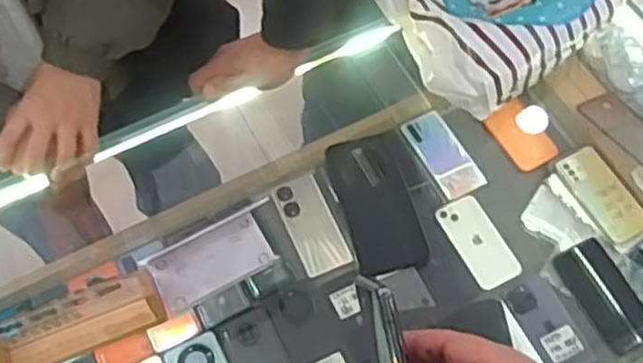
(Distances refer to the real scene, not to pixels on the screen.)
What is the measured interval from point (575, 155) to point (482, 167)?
0.153m

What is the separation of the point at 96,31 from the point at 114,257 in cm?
43.5

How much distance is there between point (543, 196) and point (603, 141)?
13.3 centimetres

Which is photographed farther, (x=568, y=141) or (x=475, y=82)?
(x=568, y=141)

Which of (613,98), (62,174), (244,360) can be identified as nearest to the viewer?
(62,174)

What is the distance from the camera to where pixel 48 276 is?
110.5 centimetres

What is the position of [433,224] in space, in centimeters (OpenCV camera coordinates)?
(17.9, 6.9, 115.6)

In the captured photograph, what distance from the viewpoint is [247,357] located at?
105.7cm

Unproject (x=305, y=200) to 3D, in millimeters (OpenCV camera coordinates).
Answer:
(-25, 30, 1172)

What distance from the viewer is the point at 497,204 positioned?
116.3cm

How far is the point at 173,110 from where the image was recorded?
2.966ft

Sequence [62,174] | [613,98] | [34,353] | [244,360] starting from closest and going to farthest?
[34,353], [62,174], [244,360], [613,98]

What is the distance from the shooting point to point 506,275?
1.107m

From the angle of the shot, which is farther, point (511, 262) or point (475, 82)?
point (511, 262)

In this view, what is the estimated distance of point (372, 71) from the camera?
4.055ft

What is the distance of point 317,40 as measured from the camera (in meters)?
0.908

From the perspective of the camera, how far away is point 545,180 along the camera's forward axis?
1188 mm

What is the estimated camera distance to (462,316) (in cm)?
108.7

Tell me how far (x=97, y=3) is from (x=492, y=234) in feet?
2.240

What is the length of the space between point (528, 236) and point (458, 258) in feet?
0.383

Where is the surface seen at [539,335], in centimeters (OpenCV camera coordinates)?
(32.2, 22.7, 106.9)

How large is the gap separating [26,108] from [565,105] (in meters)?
0.849

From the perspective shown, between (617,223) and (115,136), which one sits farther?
(617,223)
